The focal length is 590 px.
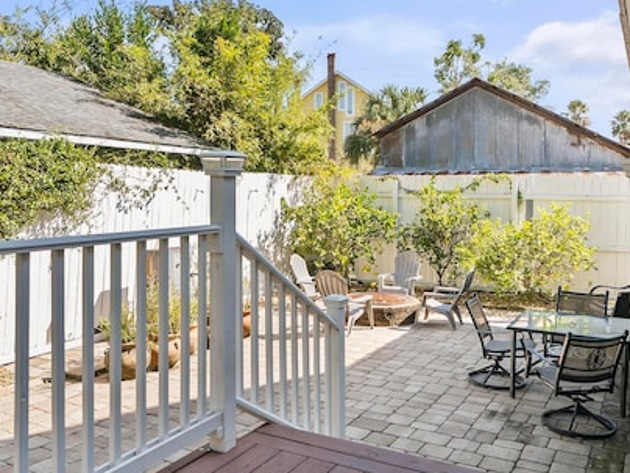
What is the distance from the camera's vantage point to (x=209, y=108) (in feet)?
37.0

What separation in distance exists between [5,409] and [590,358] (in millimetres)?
4430

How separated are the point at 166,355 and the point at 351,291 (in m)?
7.68

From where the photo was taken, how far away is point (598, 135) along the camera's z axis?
572 inches

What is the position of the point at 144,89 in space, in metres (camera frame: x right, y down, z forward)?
(-3.43, -2.94, 11.68)

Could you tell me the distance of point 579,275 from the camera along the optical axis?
935 centimetres

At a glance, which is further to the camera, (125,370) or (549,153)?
(549,153)

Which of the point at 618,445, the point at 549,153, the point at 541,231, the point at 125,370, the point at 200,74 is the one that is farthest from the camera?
the point at 549,153

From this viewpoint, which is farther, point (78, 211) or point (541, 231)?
point (541, 231)

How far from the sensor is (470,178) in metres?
10.0

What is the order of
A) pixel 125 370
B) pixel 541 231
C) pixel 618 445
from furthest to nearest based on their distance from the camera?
1. pixel 541 231
2. pixel 125 370
3. pixel 618 445

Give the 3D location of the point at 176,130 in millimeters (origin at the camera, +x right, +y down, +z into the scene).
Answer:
(-2512, -1934, 10643)

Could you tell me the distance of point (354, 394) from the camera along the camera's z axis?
5.49 metres

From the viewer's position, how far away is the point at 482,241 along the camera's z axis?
363 inches

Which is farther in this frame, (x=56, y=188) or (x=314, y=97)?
(x=314, y=97)

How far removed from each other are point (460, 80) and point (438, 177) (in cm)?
1877

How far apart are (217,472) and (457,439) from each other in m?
2.41

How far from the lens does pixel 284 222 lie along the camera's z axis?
995cm

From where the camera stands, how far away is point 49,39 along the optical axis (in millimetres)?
15620

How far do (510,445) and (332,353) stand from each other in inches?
62.8

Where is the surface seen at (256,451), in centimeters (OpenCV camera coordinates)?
(-27, 100, 282)

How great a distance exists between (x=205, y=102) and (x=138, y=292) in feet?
30.6

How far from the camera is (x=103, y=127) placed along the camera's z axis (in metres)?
8.19
